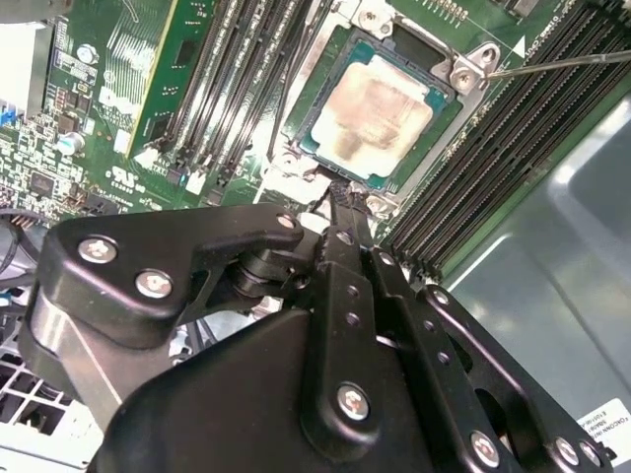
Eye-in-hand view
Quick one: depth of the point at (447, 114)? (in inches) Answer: Looking through the camera, the point at (447, 114) is about 6.9 inches away.
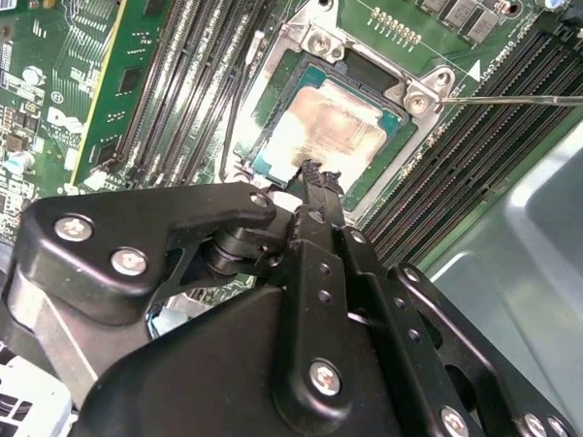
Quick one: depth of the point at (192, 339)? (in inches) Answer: Looking through the camera, the point at (192, 339) is about 2.5 inches away.
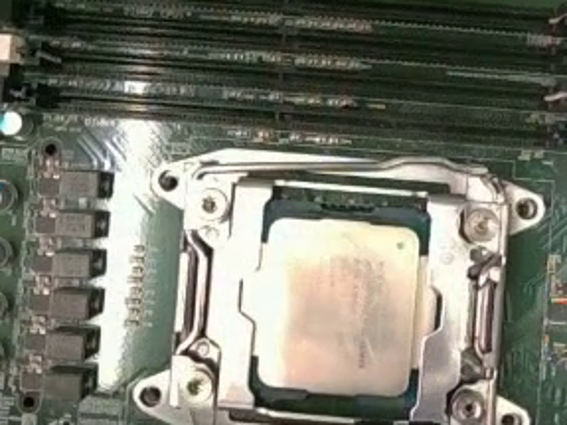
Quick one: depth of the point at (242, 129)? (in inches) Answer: Looking through the camera, the point at (242, 129) is about 8.1 inches away.
